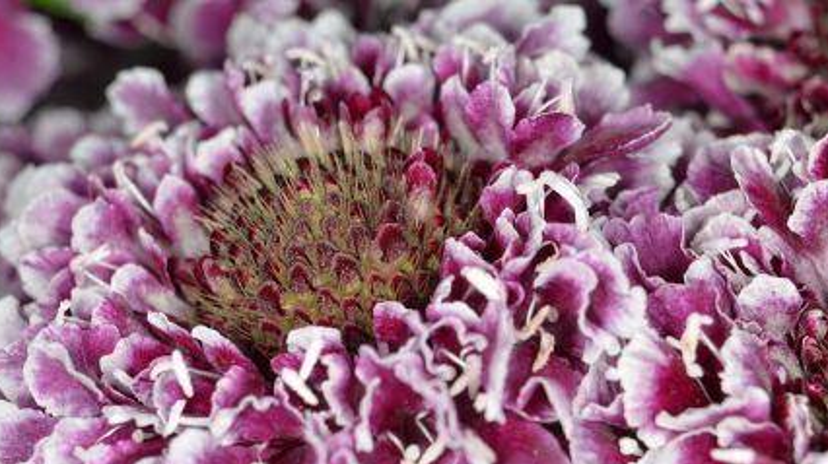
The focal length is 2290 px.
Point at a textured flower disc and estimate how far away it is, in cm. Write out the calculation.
Pixel: (327, 235)
Endpoints: (183, 294), (475, 181)
Apparent size = sqrt((475 - 183)**2 + (294 - 181)**2) = 313 px
Actual size ~ 2.3 cm
Distance = focal length * actual size / apparent size = 2290 * 2.3 / 313 = 16.8 cm
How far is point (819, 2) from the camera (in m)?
0.189
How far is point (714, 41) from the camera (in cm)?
18.8
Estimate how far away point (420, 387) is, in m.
0.150
